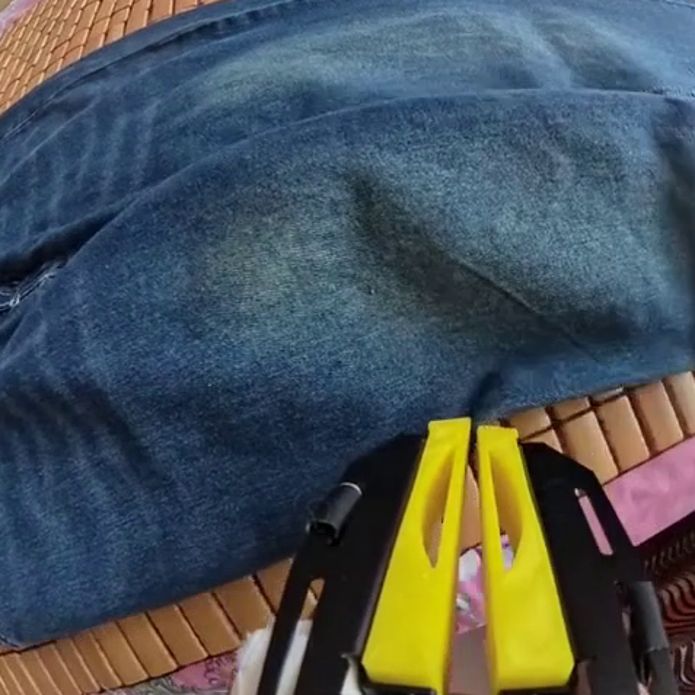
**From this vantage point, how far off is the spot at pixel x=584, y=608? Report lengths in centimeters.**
5.3 cm.

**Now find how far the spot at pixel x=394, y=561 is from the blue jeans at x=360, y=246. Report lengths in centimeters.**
13.0 cm.

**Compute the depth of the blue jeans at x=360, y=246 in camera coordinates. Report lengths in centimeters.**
17.3 cm.

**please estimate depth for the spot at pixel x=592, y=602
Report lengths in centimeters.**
5.4 cm.

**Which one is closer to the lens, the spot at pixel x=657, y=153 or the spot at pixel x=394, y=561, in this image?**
The spot at pixel x=394, y=561.

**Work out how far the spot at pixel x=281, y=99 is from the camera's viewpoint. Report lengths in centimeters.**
21.2 cm.

